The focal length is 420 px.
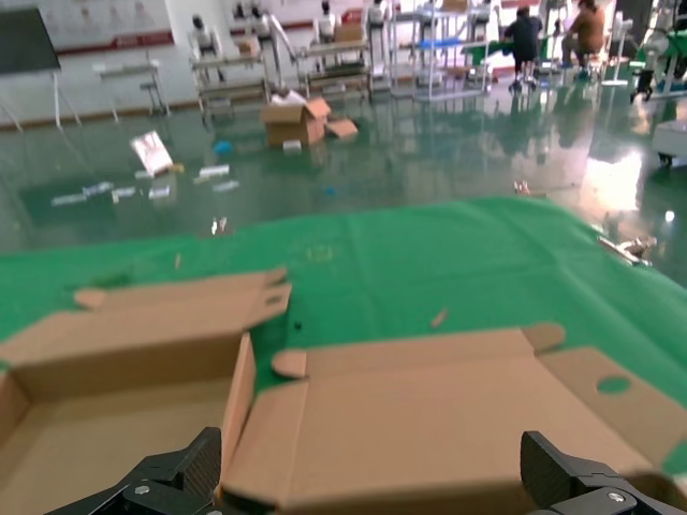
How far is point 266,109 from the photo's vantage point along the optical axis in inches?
166.93

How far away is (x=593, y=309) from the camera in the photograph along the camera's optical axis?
0.489 meters

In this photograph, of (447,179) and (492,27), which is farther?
(492,27)

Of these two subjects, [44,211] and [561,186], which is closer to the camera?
[561,186]

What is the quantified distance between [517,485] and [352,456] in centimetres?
10.9

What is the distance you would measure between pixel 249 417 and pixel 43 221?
374.7 centimetres

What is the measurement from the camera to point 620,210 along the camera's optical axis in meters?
2.563

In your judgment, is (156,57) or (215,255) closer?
(215,255)

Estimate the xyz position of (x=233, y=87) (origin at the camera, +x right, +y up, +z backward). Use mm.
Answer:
(-1708, 2629, -6365)

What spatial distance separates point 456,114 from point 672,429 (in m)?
5.591

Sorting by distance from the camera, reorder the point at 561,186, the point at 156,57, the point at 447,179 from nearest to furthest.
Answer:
1. the point at 561,186
2. the point at 447,179
3. the point at 156,57

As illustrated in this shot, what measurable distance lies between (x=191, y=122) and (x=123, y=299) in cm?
606.6

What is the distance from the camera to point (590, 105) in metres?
4.940

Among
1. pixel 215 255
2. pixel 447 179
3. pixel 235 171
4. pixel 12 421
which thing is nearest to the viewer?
pixel 12 421

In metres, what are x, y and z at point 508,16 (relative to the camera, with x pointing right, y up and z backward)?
(2.305, 3.460, -5.908)

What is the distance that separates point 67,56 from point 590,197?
23.008 feet

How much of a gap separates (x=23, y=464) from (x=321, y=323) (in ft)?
1.032

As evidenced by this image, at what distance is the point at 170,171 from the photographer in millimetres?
4191

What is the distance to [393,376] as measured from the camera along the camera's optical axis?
1.364ft

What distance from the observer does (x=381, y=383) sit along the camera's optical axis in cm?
40.4

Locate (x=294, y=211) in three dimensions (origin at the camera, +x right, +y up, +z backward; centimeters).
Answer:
(-36.9, 34.9, -304.3)

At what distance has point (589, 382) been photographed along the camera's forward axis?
1.146 ft

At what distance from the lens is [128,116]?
6.599 metres
